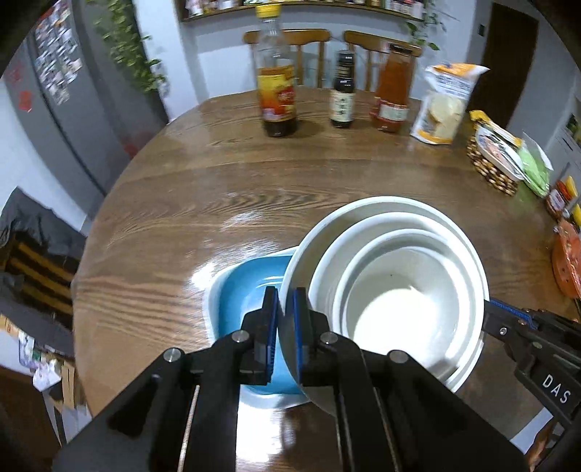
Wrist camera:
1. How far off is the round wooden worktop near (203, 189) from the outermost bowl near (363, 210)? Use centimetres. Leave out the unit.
25.9
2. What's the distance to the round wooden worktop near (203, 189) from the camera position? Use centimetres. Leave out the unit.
31.1
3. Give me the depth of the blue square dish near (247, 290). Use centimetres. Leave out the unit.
21.2
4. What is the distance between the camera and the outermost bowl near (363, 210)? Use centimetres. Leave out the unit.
12.8
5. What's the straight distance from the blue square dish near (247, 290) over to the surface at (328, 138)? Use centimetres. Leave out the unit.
29.4
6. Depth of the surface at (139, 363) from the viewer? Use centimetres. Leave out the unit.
18.0
